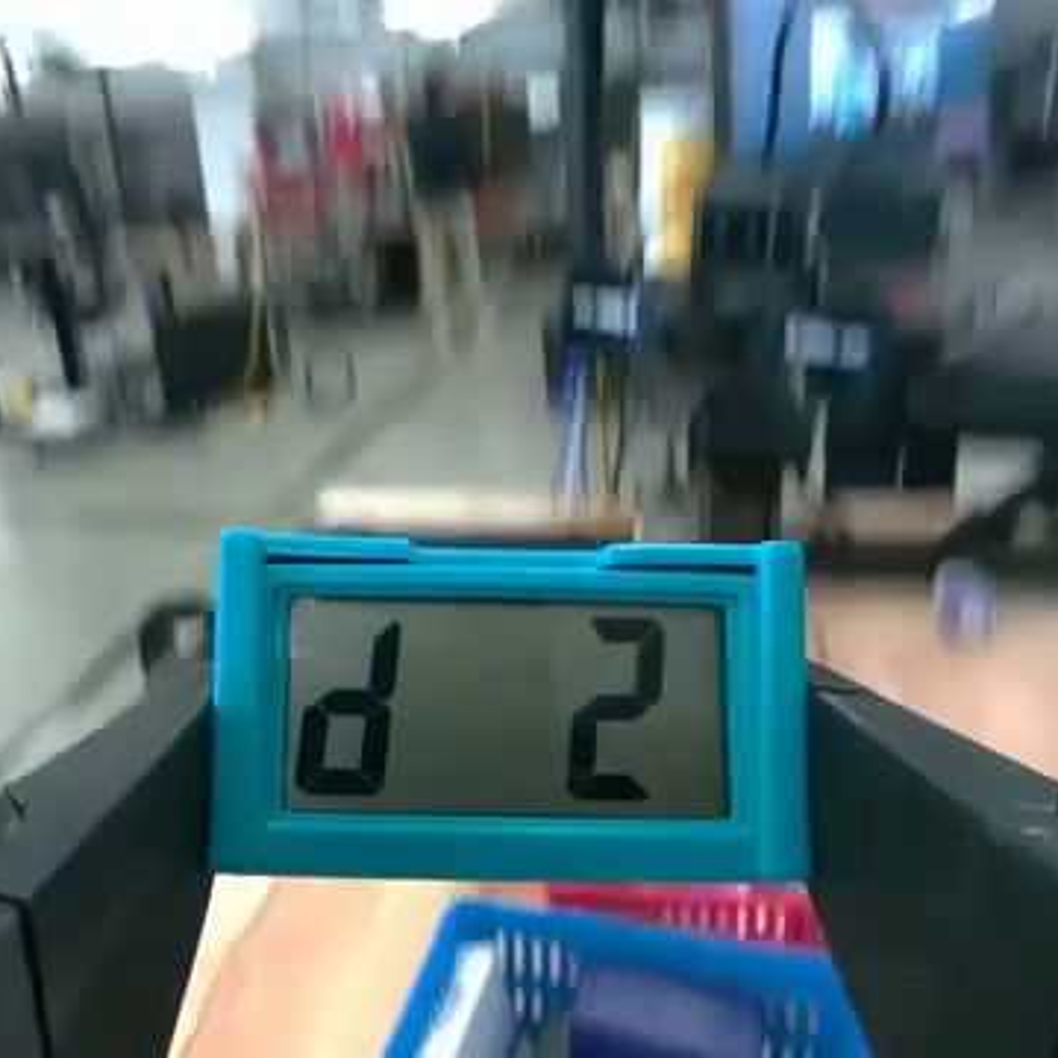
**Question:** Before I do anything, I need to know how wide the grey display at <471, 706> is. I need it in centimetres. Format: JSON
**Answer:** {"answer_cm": 2}

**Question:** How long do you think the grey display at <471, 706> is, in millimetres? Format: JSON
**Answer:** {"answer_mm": 44}

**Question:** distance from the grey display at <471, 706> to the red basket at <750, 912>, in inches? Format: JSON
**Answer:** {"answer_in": 13}

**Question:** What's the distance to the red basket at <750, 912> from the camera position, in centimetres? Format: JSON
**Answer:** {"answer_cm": 37}

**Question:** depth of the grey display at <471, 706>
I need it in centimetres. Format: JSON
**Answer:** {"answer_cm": 10}

